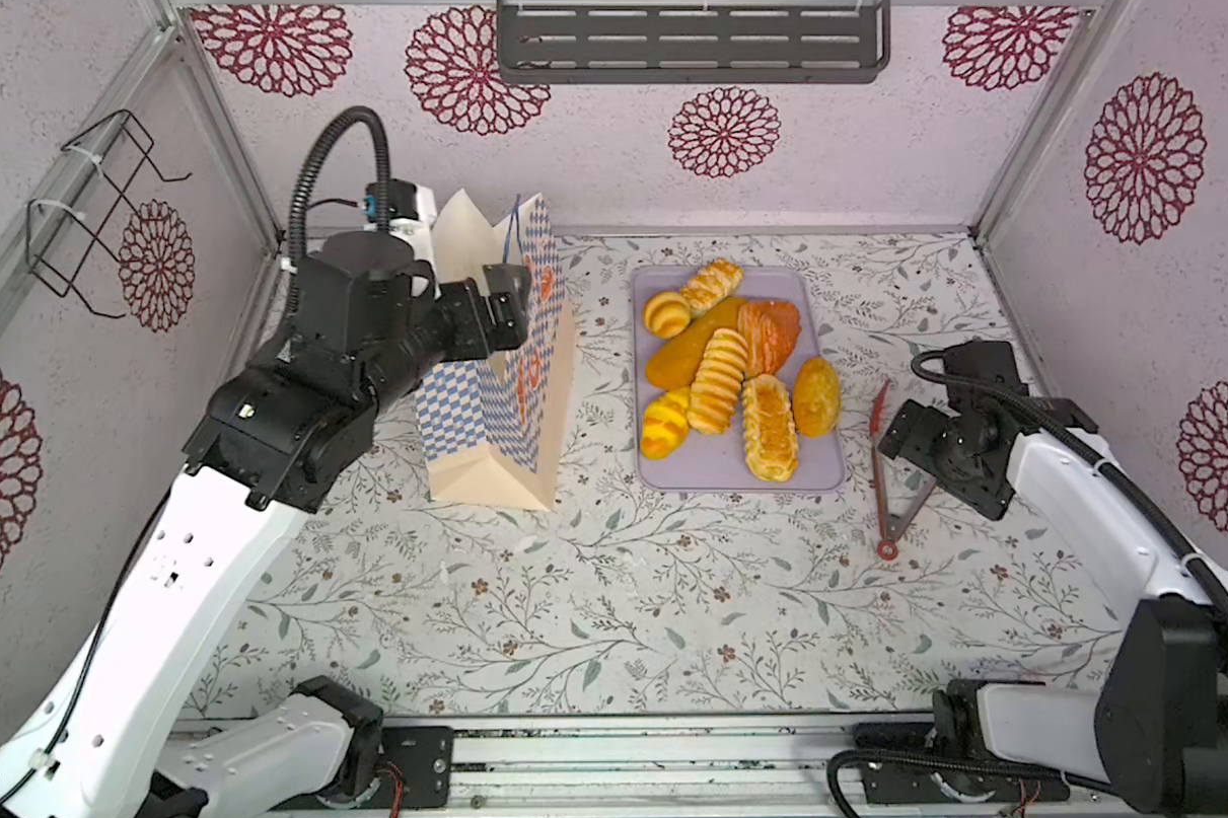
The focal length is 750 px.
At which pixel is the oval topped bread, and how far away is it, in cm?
(771, 438), 95.0 cm
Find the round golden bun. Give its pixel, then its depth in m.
(817, 388), 0.987 m
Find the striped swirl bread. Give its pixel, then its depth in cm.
(712, 403), 96.3 cm
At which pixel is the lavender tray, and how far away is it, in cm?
(704, 460), 96.7 cm
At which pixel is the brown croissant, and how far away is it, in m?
(772, 328), 1.028 m
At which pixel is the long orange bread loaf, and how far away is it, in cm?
(674, 366), 102.9 cm
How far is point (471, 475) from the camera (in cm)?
92.1
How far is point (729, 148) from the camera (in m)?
1.175
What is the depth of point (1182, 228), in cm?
89.6
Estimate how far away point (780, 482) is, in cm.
94.0
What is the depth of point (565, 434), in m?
1.003
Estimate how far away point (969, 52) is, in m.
1.045
